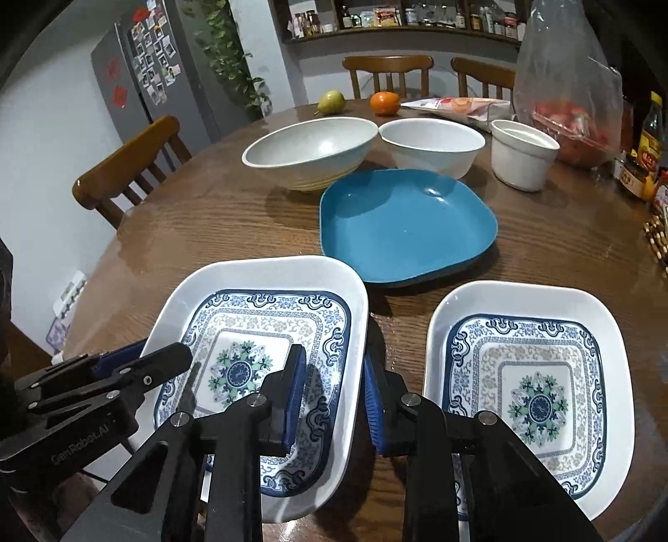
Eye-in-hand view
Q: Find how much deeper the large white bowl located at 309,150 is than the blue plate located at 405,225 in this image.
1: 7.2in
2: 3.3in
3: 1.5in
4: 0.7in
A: 2: 3.3in
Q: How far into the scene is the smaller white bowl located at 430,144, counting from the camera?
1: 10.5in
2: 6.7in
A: 1: 10.5in
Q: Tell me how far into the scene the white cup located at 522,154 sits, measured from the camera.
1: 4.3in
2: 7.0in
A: 2: 7.0in
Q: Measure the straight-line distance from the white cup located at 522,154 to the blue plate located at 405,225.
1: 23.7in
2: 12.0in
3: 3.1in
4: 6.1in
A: 4: 6.1in
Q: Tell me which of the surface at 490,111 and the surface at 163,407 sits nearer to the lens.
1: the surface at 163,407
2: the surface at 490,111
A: 1: the surface at 163,407
